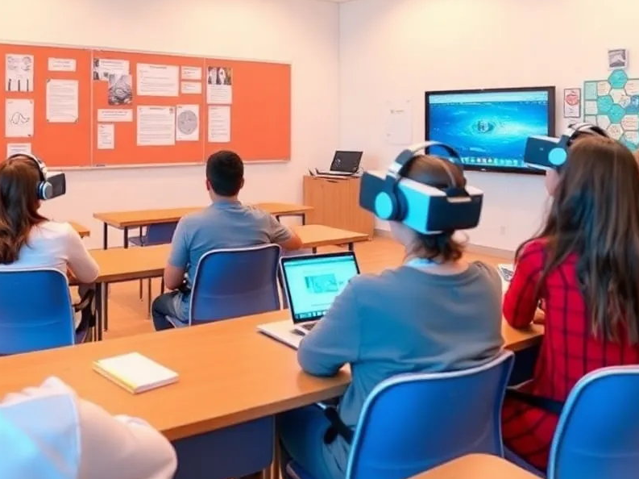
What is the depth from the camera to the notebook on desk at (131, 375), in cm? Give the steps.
Edge pixels: (93, 365), (178, 377)
Actual size across the view: about 20.9 cm
Apparent size = sqrt((178 - 93)^2 + (377 - 365)^2) = 86 px
Focal length: about 660 px
Distance from the camera = focal length * actual size / apparent size = 660 * 20.9 / 86 = 160.4 cm
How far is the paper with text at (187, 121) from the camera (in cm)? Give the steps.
Edge pixels: (188, 104), (188, 141)
Actual size across the view: about 39.5 cm
Apparent size = 141 - 104 = 37 px
Distance from the camera = focal length * actual size / apparent size = 660 * 39.5 / 37 = 704.6 cm
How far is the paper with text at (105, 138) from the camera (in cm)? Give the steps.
Edge pixels: (105, 124), (105, 149)
Actual size across the view: about 25.6 cm
Apparent size = 149 - 124 = 25 px
Distance from the camera = focal length * actual size / apparent size = 660 * 25.6 / 25 = 675.8 cm
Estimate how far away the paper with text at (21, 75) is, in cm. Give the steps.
Edge pixels: (19, 53), (19, 92)
Actual size across the view: about 35.7 cm
Apparent size = 92 - 53 = 39 px
Distance from the camera = focal length * actual size / apparent size = 660 * 35.7 / 39 = 604.2 cm
